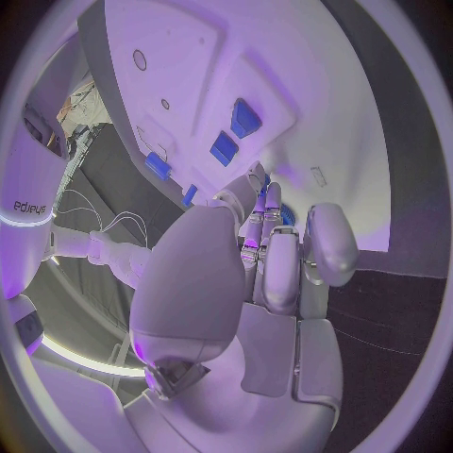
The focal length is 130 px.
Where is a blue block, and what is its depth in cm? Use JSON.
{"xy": [244, 122], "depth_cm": 8.2}
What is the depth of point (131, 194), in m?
1.101
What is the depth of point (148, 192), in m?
1.189
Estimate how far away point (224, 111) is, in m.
0.096
